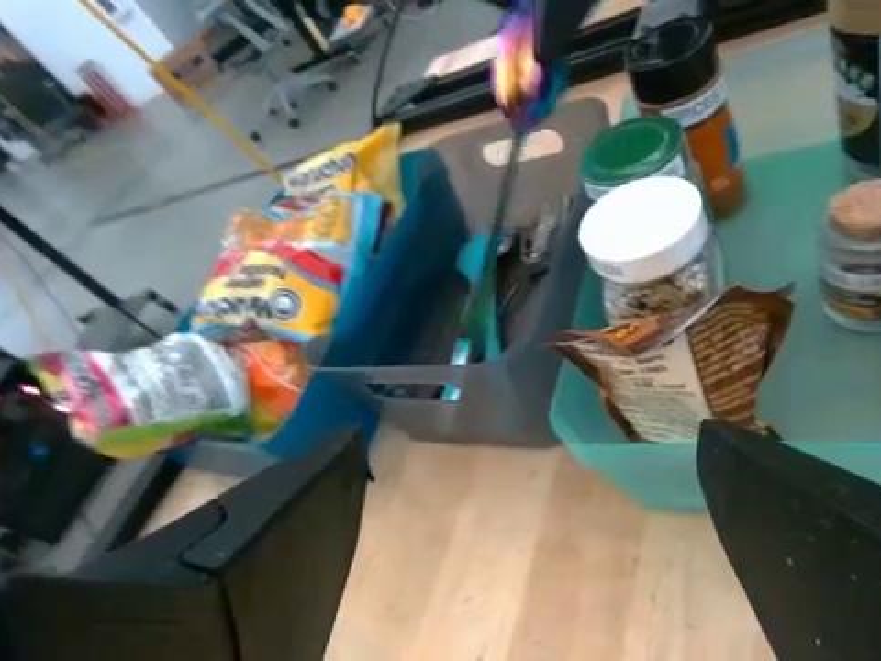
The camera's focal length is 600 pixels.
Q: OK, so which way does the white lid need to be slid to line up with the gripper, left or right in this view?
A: Left
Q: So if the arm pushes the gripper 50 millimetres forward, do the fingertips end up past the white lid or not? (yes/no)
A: No
